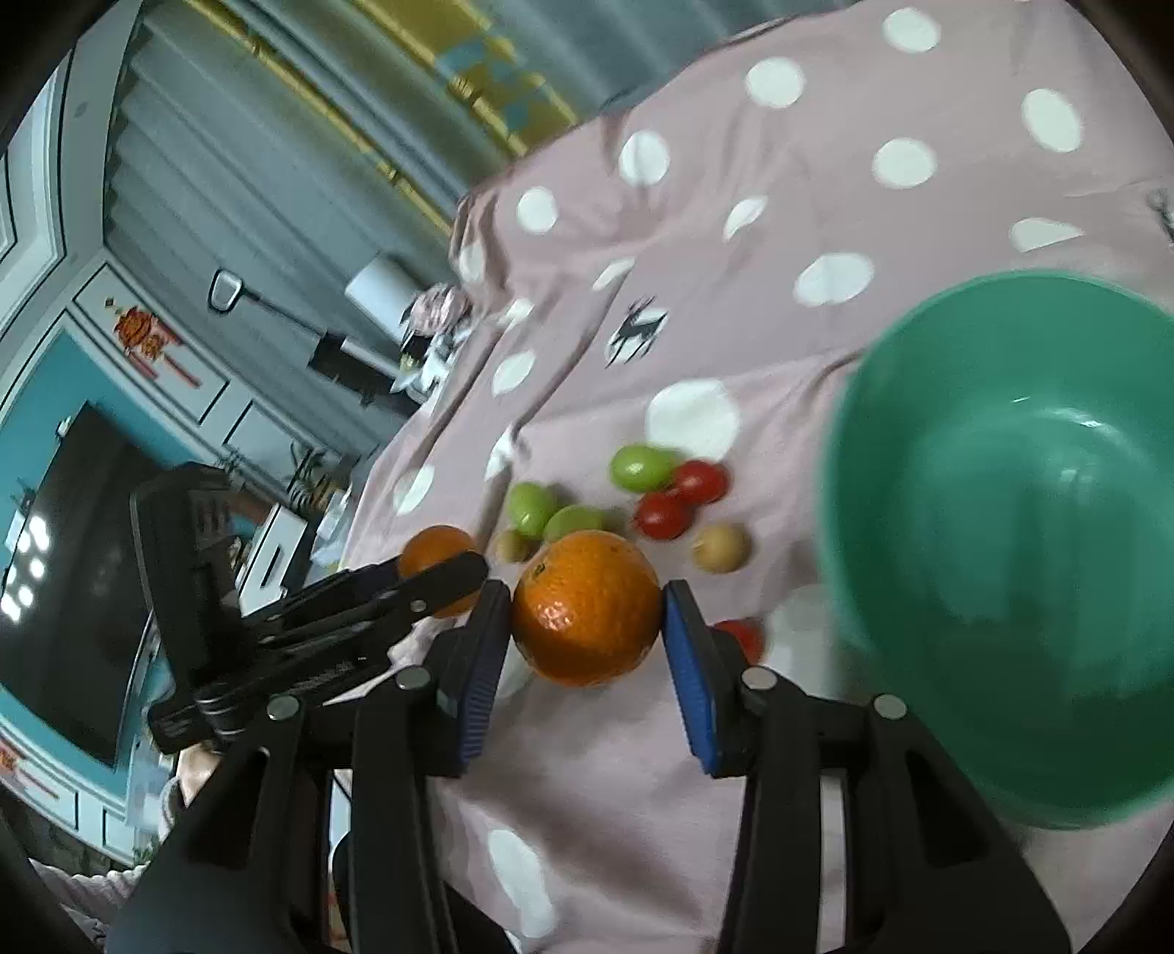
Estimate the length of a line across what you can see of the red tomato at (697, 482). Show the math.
Real span ≈ 3.3 cm
Edge pixels: (674, 478), (728, 489)
Apparent span = √((728 - 674)² + (489 - 478)²) = 55 px
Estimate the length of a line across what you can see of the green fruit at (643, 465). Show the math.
Real span ≈ 3.1 cm
Edge pixels: (637, 492), (648, 445)
Apparent span = √((648 - 637)² + (492 - 445)²) = 48 px
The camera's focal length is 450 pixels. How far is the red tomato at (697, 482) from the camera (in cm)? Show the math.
Distance from the camera = focal length × real span / apparent span = 450 × 3.3 / 55 = 27.0 cm
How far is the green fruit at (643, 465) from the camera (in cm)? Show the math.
Distance from the camera = focal length × real span / apparent span = 450 × 3.1 / 48 = 29.1 cm
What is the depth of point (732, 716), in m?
0.07
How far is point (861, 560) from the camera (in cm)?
13.5
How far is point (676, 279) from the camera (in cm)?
44.7
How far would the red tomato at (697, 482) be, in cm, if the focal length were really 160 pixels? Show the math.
Distance from the camera = focal length × real span / apparent span = 160 × 3.3 / 55 = 9.6 cm
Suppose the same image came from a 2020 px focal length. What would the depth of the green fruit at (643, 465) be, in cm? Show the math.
Distance from the camera = focal length × real span / apparent span = 2020 × 3.1 / 48 = 130.5 cm
